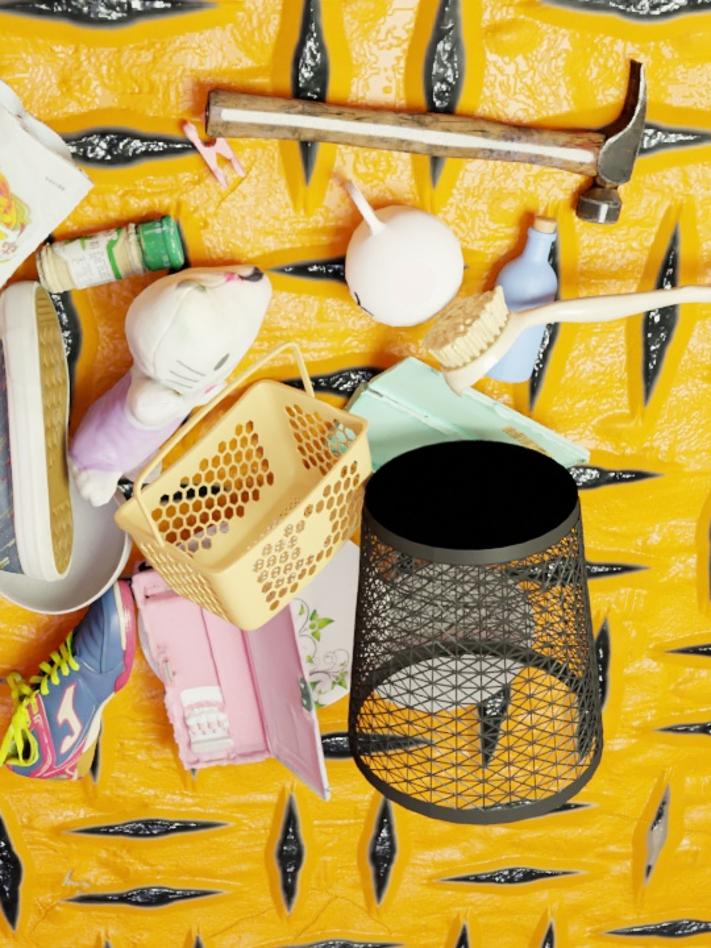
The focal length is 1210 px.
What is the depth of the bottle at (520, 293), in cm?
96.5
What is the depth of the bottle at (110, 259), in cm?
92.9
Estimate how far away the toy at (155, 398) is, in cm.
94.5
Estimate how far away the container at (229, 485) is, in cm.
94.3
